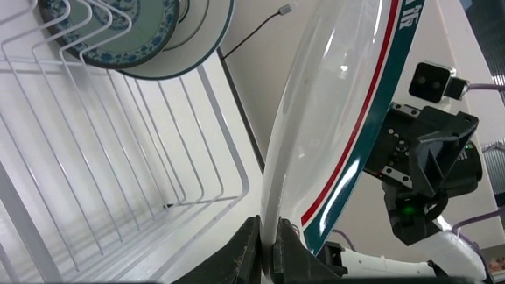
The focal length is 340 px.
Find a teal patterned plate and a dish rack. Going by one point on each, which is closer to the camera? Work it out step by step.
Teal patterned plate: at (111, 40), depth ≈ 37.7 cm
Dish rack: at (121, 167), depth ≈ 42.0 cm
Comparison: 37.7 < 42.0
Answer: teal patterned plate
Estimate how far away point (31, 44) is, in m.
0.351
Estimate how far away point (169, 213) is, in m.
0.483
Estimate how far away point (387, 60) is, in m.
0.170
